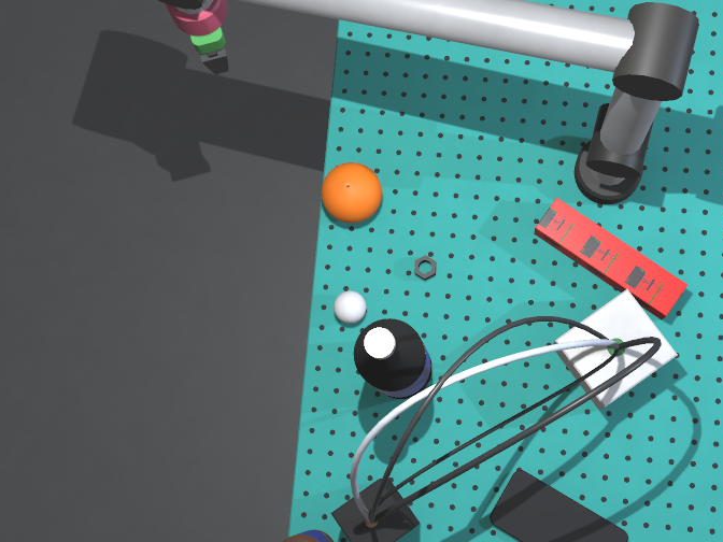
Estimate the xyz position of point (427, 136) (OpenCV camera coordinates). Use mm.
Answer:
(83, -170, 1521)

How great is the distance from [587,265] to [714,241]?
162 millimetres

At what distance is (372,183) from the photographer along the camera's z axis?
1.459 metres

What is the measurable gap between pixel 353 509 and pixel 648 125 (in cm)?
51.3

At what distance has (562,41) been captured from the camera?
105.7 cm

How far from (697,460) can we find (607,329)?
198 millimetres

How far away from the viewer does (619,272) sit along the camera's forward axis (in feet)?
4.689

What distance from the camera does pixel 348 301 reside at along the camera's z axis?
1457mm

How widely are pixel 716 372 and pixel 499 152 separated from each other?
37.5 centimetres

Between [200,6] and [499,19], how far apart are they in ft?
0.997

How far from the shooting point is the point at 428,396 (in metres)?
1.104

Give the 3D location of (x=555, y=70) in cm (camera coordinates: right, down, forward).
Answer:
(24.4, -25.2, 151.7)

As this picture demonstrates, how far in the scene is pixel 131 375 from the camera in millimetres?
2337

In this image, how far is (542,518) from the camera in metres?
1.423

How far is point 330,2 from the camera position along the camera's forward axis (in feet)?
3.663

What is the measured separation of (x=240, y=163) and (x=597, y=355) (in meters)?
1.164

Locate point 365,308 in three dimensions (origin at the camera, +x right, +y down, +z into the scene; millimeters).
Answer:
(5, 45, 1469)

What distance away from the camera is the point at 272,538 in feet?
7.413
